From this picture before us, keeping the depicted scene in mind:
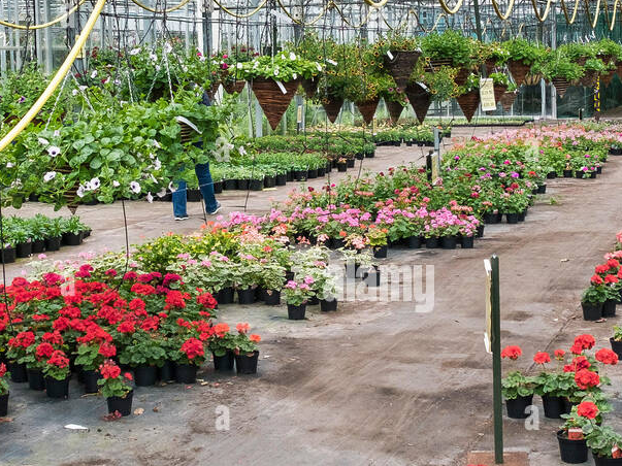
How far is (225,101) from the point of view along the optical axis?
9367 mm

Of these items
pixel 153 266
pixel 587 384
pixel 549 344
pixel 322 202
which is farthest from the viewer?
pixel 322 202

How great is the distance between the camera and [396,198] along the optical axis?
13.5 m

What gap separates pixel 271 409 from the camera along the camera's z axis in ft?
22.4

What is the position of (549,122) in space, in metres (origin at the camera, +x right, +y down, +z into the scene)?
(6.63, -3.08, 31.52)

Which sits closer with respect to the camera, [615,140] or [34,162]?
[34,162]

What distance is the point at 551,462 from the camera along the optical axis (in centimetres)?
565

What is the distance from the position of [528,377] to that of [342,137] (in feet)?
59.7

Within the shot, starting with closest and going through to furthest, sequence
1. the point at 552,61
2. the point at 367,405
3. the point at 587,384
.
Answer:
the point at 587,384, the point at 367,405, the point at 552,61

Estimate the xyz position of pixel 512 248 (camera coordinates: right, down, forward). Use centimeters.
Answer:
(225, 18, 1258)

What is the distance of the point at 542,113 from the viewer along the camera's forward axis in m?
34.6

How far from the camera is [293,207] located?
13.3 meters

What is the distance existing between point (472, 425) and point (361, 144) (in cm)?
1840

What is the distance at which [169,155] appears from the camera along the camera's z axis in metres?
7.62

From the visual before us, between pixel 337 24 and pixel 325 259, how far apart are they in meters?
24.9

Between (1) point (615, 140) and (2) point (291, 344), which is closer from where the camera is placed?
(2) point (291, 344)

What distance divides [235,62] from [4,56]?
10009mm

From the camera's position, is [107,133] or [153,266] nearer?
[107,133]

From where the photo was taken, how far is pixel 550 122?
3159 centimetres

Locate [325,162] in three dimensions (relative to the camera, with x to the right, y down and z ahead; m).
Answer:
(0.28, -1.31, 21.47)

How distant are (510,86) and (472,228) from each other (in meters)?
2.89

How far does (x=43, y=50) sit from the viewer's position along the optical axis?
22102 millimetres

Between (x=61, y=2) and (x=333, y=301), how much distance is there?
14895 mm
